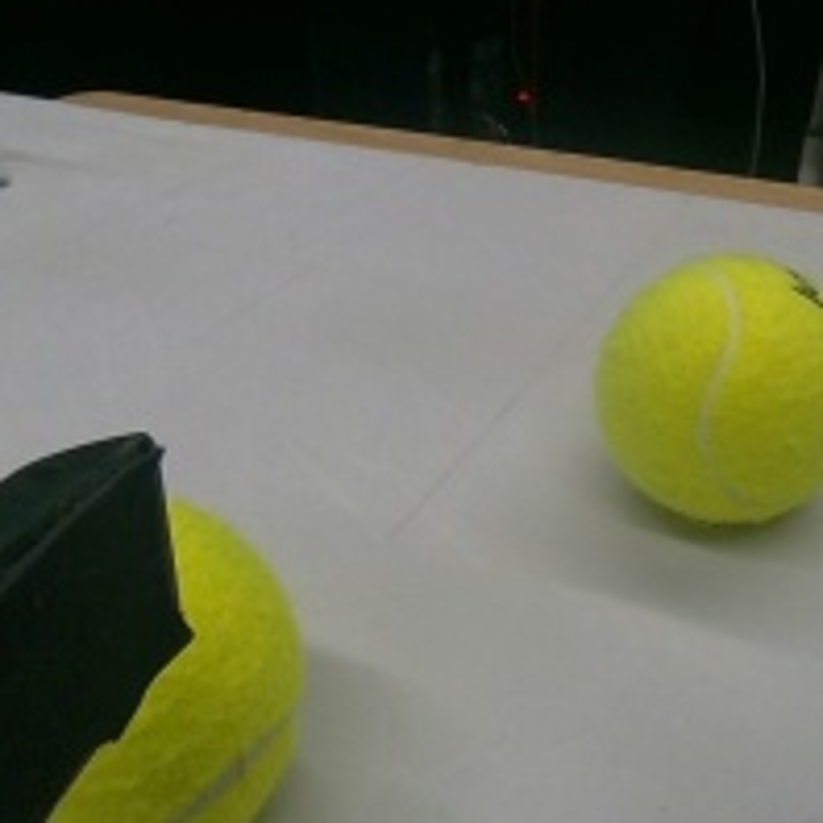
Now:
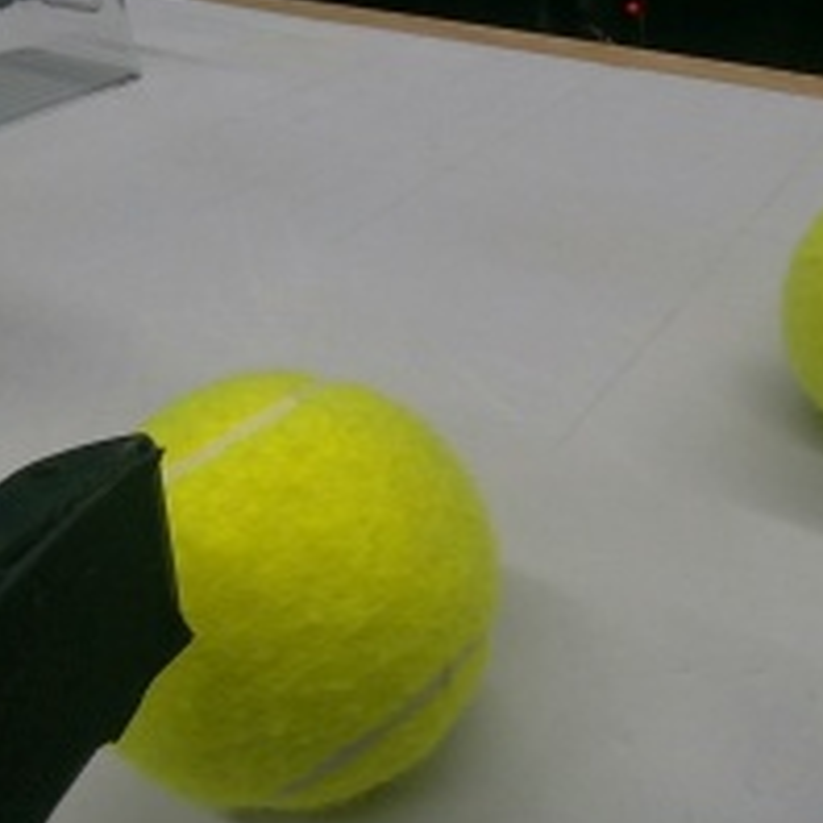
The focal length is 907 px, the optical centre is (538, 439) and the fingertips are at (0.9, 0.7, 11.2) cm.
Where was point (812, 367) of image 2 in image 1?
[623, 451]
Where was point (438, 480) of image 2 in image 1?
[232, 581]
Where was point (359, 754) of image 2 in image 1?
out of view
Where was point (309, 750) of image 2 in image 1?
out of view
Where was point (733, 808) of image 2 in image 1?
out of view
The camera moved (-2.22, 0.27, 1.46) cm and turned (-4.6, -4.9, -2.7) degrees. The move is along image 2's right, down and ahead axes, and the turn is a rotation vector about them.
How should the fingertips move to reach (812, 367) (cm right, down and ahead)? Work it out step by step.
Same point in image 1: (623, 451)
Lens distortion: small
With the camera's turn undone = (623, 451) rotated by (4.6, 4.9, 2.7) degrees = (703, 384)
Shift in x = 703 − 812 = -109 px
Pixels from centre = 703 − 538 = 165 px
Depth = (focal length × move right − pixels from centre × move ahead) ÷ shift = (907 × (-2.22) − 165 × 1.46) ÷ (-109) = (-2013.54 − 240.9) ÷ (-109) = -2254.44 ÷ (-109) = 20.7 cm
Right of the camera = (x − centre x) × depth ÷ focal length = (812 − 538) × 20.7 ÷ 907 = 6.3 cm
Down from the camera = (y − centre y) × depth ÷ focal length = (367 − 439) × 20.7 ÷ 907 = -1.6 cm
Offset = (right, down, depth) − fingertips = (6.3, -1.6, 20.7) − (0.9, 0.7, 11.2) = (5.4, -2.3, 9.5) cm
Would the fingertips close on that exact spot? no
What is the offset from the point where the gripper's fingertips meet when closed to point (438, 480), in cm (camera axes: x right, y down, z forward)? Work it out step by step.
Same point in image 1: (232, 581)
Lens distortion: small
With the camera's turn undone = (232, 581) rotated by (4.6, 4.9, 2.7) degrees = (314, 492)
Shift in x = 314 − 438 = -124 px
Pixels from centre = 314 − 538 = -224 px
Depth = (focal length × move right − pixels from centre × move ahead) ÷ shift = (907 × (-2.22) − (-224) × 1.46) ÷ (-124) = (-2013.54 − (-327.04)) ÷ (-124) = -1686.5 ÷ (-124) = 13.6 cm
Right of the camera = (x − centre x) × depth ÷ focal length = (438 − 538) × 13.6 ÷ 907 = -1.5 cm
Down from the camera = (y − centre y) × depth ÷ focal length = (480 − 439) × 13.6 ÷ 907 = 0.6 cm
Offset = (right, down, depth) − fingertips = (-1.5, 0.6, 13.6) − (0.9, 0.7, 11.2) = (-2.4, -0.1, 2.4) cm
Would the fingertips close on that exact spot? no
